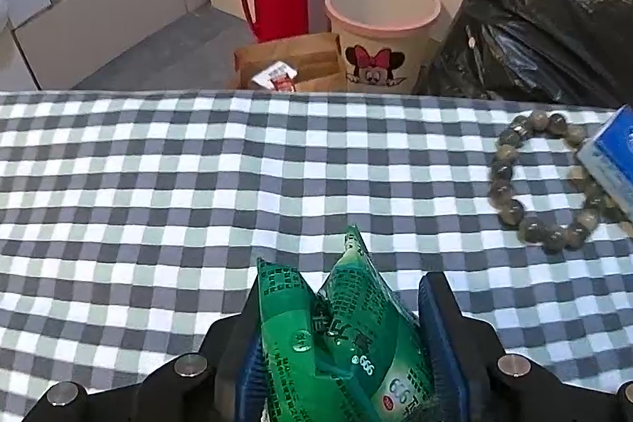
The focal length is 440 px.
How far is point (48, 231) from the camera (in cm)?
17.3
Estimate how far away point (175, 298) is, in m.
0.160
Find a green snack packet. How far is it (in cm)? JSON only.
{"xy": [344, 357], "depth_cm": 8.3}
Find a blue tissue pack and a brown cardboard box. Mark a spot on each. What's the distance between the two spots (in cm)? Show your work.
Blue tissue pack: pixel (624, 155), depth ~ 18.2 cm
Brown cardboard box: pixel (313, 55), depth ~ 69.1 cm
Gap in the image plane ~ 26.3 cm
Depth gap = 69.1 - 18.2 = 50.9 cm
Straight-line distance = sqrt(gap in the image plane**2 + depth gap**2) = sqrt(26.3**2 + 50.9**2) = 57.3 cm
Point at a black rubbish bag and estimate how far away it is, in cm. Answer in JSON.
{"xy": [553, 30], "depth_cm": 62.2}
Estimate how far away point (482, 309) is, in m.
0.166
